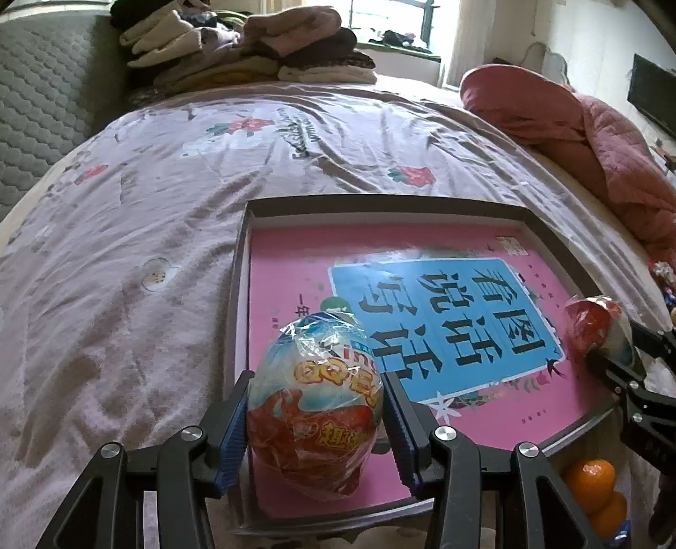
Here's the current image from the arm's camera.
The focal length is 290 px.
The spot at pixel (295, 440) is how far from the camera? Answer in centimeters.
It's 8.0 centimeters away.
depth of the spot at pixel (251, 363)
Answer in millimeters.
It's 150 millimeters away.
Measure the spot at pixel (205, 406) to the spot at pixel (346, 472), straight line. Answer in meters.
Close to 0.088 meters.
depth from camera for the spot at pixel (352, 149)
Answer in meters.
Looks like 0.383 meters.
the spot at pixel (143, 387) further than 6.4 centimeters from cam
yes
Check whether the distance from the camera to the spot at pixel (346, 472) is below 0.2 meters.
yes
